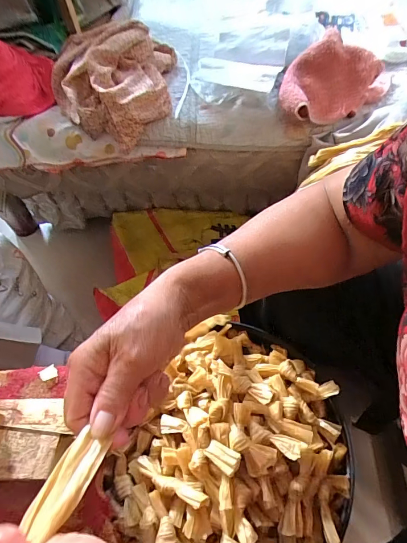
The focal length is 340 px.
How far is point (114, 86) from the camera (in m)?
0.586
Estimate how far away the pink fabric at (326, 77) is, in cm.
58.6
